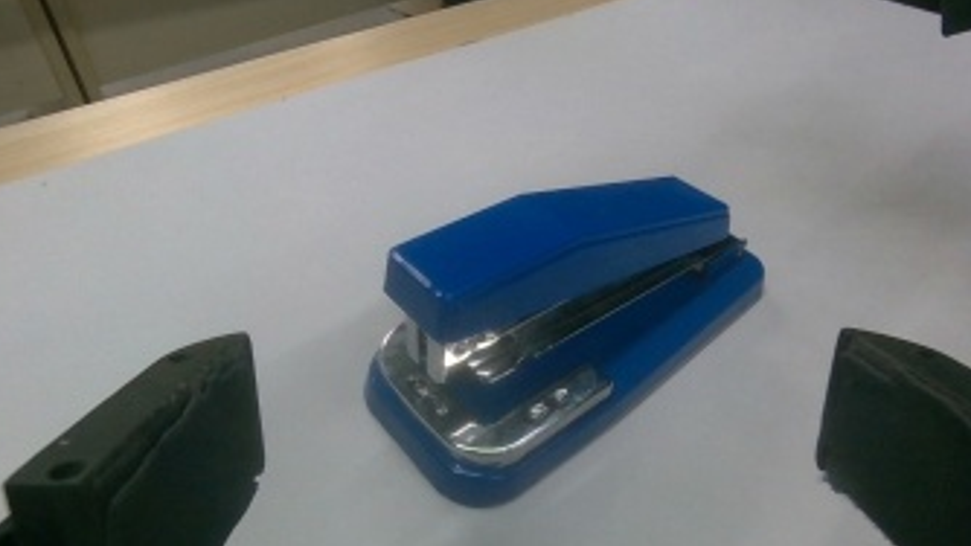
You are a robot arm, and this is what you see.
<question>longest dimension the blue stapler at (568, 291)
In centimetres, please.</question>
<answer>11.5 cm.</answer>
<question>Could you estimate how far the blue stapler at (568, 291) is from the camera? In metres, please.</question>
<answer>0.155 m.</answer>
